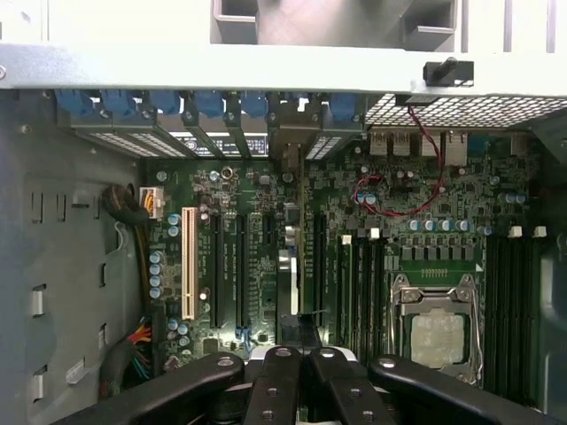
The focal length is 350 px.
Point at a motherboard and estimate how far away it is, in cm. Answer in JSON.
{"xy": [378, 236], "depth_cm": 26.5}
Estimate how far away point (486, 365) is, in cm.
28.6
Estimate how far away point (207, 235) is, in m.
0.277
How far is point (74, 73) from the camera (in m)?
0.126
